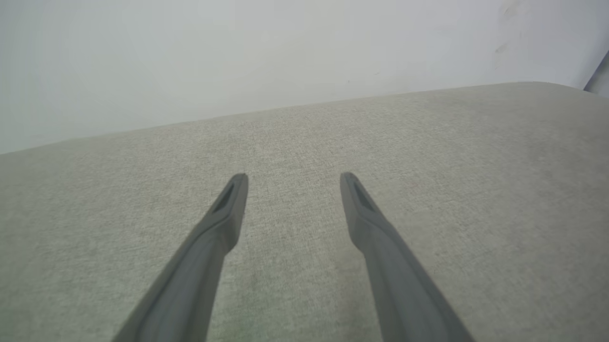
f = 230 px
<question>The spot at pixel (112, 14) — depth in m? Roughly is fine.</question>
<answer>Estimated at 0.38m.</answer>
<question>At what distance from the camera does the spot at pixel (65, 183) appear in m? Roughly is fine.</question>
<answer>Close to 0.21m.</answer>
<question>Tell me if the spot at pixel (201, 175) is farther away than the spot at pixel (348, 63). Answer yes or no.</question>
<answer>No.</answer>
